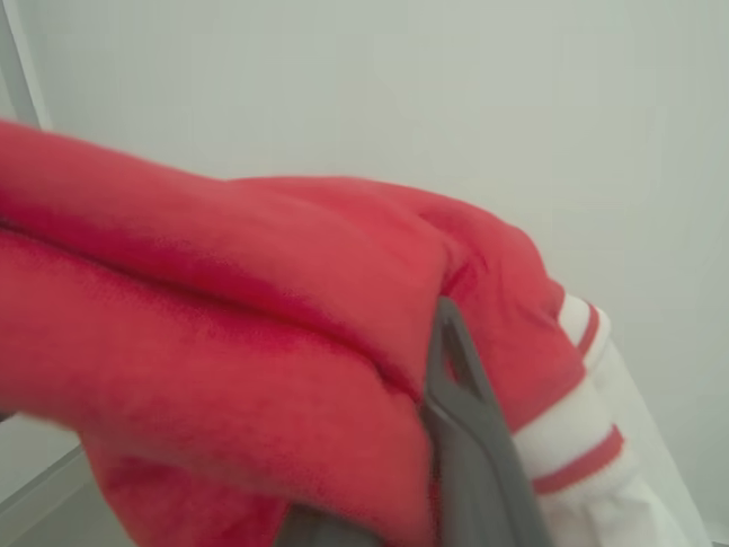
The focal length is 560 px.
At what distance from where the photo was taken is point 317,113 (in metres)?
0.621

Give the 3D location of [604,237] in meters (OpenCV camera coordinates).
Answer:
(0.235, -0.036, 0.528)

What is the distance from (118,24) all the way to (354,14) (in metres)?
0.328

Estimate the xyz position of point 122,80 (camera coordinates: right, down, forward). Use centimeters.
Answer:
(-30.9, -24.7, 72.7)

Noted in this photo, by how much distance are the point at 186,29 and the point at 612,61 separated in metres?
0.476

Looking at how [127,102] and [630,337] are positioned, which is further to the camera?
[127,102]

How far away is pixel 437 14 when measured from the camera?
52.6cm

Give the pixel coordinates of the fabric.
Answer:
(194, 315)

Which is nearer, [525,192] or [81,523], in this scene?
[525,192]

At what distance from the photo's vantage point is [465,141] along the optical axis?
0.557 metres

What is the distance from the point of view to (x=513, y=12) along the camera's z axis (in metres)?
0.495

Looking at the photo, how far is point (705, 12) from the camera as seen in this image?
42.7 centimetres

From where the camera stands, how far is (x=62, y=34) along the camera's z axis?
0.750 m

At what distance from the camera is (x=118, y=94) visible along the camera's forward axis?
0.738 meters

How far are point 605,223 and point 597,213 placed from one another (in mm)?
13

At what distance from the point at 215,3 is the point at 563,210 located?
0.447 m

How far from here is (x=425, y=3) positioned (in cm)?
52.7

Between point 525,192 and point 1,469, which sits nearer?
point 525,192
